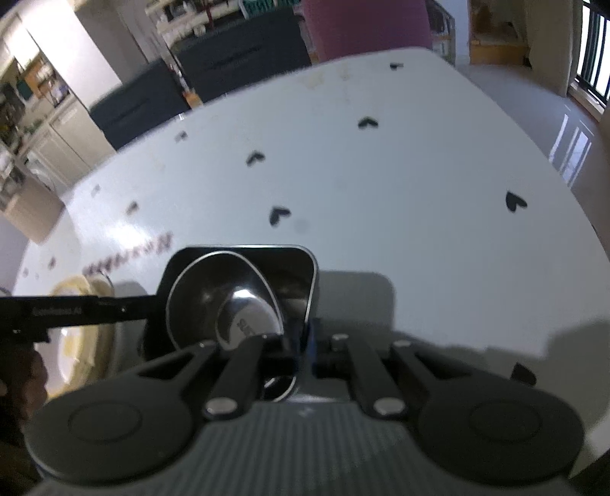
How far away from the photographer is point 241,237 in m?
0.28

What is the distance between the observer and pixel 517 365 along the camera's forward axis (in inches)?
6.06

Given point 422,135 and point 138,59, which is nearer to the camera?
point 422,135

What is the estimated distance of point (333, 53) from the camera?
4.449ft

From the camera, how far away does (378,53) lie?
0.41 meters

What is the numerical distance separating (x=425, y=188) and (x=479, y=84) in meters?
2.01

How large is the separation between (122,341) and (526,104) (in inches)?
89.63

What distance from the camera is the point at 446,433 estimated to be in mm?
44

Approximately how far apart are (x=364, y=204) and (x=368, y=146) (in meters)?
0.08

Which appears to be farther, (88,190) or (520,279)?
(88,190)

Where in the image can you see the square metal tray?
(293, 272)

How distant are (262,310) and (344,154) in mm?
200

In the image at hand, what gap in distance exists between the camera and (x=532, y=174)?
0.22 meters

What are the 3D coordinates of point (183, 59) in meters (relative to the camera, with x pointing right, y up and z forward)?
(-0.367, 0.598, 0.631)

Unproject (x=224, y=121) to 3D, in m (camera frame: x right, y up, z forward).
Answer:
(-0.135, 0.228, 0.415)

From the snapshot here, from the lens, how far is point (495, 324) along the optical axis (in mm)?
174

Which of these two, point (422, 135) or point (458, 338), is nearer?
point (458, 338)

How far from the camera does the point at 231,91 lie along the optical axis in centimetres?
76.3

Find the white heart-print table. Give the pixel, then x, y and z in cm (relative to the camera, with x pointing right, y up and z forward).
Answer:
(400,198), at (8.8, 5.6, 24.8)
